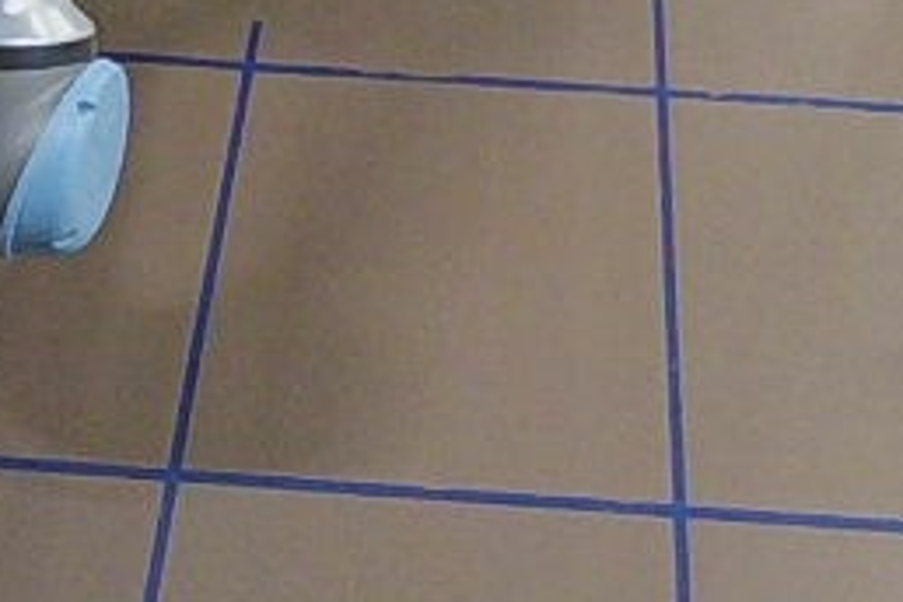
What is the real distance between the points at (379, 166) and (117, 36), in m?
0.301
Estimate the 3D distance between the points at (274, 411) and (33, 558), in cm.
21.2
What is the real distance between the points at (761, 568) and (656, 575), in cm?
8.0
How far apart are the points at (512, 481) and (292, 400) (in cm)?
19.0
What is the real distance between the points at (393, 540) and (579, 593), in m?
0.145
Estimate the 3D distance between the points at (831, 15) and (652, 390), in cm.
45.7
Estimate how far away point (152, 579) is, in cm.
97.5
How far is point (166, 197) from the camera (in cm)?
116.5
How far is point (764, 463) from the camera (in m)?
1.026
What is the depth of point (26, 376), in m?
1.066
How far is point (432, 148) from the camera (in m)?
1.196
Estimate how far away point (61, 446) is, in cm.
103.1
